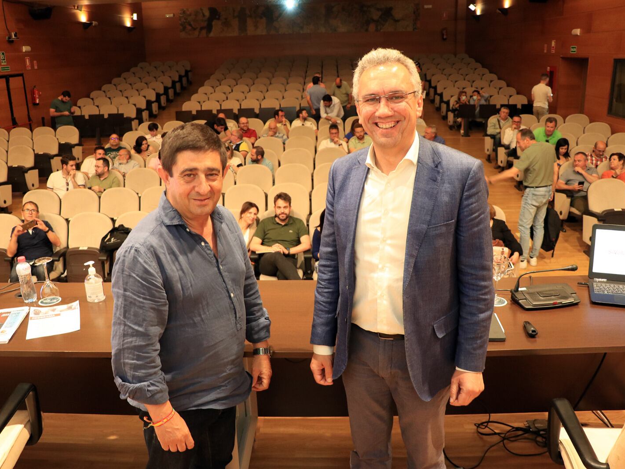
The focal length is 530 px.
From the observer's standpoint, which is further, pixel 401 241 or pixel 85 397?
pixel 85 397

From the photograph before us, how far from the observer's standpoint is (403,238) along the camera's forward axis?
1.57 metres

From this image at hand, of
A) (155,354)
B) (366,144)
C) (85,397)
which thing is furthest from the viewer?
(366,144)

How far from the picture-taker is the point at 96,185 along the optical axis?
6302 millimetres

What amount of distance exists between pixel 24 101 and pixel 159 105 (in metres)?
3.32

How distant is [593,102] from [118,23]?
1334 centimetres

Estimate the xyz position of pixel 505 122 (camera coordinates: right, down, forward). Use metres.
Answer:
(3.27, -1.89, 9.11)

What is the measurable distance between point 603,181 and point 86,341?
535 centimetres

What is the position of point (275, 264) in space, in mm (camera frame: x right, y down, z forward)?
(-306, 249, 4407)

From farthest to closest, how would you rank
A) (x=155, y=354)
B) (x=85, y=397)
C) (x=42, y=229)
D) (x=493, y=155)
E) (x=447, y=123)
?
(x=447, y=123) → (x=493, y=155) → (x=42, y=229) → (x=85, y=397) → (x=155, y=354)

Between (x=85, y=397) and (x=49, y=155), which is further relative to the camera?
(x=49, y=155)

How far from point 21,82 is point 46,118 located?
1.03 metres

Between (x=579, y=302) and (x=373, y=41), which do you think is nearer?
(x=579, y=302)

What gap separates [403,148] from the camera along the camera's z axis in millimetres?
1577

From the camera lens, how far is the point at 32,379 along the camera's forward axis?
2717 millimetres

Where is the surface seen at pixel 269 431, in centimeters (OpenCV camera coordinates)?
(-23, 104, 282)

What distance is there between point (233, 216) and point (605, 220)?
456 cm

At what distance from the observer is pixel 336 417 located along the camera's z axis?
2.88m

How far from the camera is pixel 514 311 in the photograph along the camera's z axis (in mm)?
2249

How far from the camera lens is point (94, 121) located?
10.7 metres

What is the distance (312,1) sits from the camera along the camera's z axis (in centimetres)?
1733

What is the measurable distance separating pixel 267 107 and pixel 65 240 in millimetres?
6529

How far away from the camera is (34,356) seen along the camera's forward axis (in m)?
2.01
